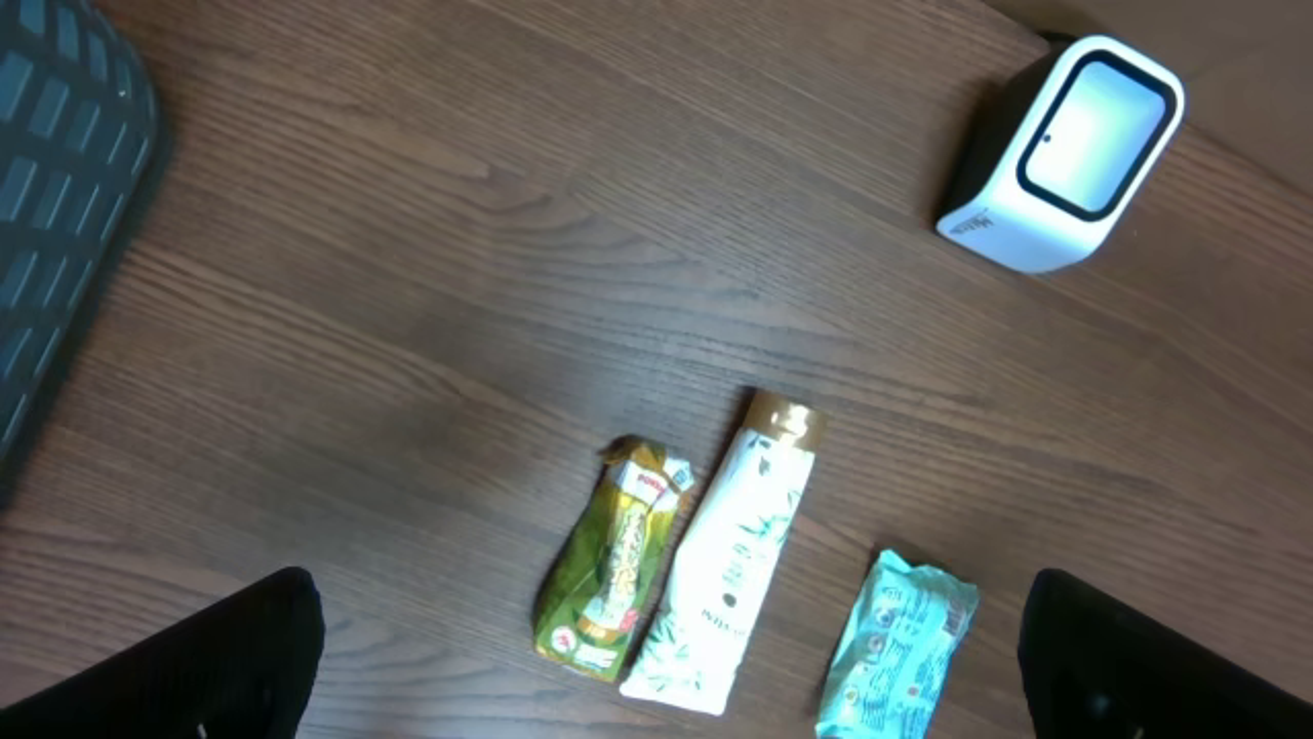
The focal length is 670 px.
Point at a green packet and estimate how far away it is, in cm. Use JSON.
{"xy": [595, 592], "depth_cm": 38.0}
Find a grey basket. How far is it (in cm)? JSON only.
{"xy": [78, 109], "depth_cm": 28.5}
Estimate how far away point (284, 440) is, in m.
0.389
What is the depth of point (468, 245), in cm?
40.5
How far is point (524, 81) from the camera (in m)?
0.408
